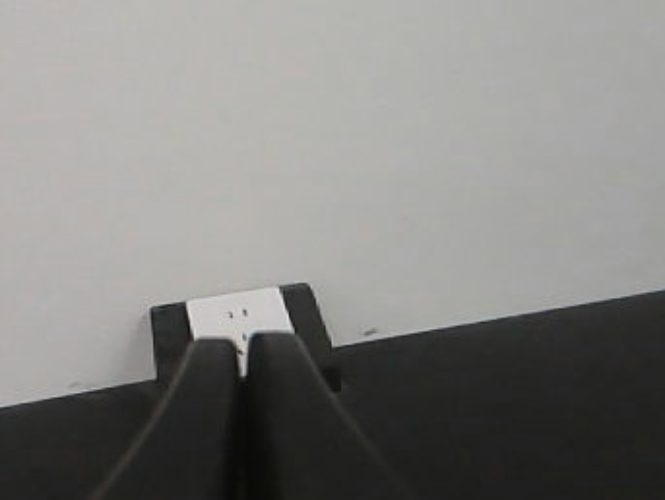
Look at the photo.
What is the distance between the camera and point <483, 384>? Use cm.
82.4
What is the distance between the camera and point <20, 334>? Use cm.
82.0
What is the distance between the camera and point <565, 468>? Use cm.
69.8
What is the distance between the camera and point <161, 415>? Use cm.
9.2
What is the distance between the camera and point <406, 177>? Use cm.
88.7
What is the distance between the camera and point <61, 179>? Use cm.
78.8
